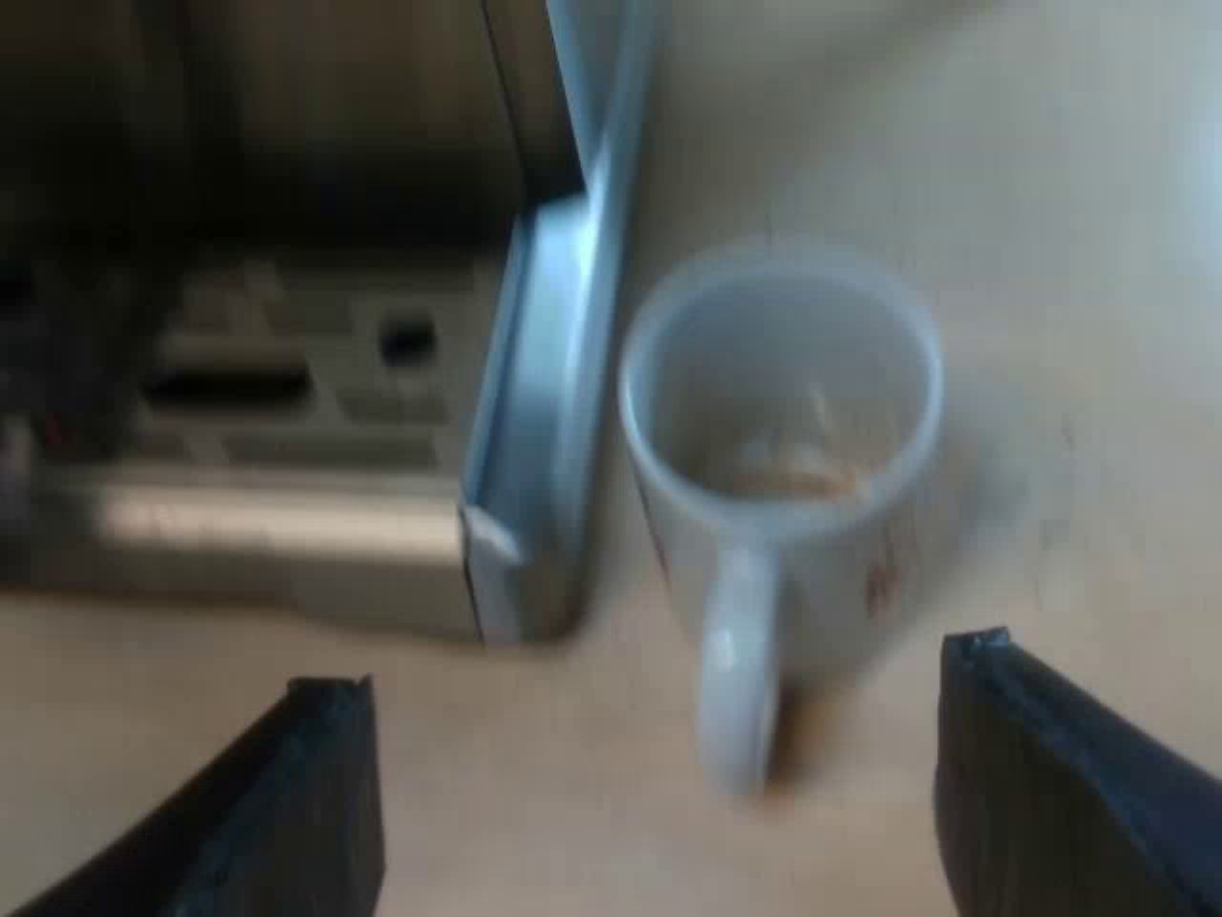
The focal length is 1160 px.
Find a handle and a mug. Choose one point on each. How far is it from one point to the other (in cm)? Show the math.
Handle: pixel (739, 654), depth ~ 27.5 cm
Mug: pixel (783, 383), depth ~ 34.8 cm
Difference in the image plane ~ 7.3 cm
Depth difference = 34.8 - 27.5 = 7.3 cm
Straight-line distance = sqrt(difference in the image plane**2 + depth difference**2) = sqrt(7.3**2 + 7.3**2) = 10.3 cm
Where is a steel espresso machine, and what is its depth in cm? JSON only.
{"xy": [312, 237], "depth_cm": 39.4}
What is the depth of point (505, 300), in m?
0.371
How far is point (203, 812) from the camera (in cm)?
8.7
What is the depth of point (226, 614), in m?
0.393
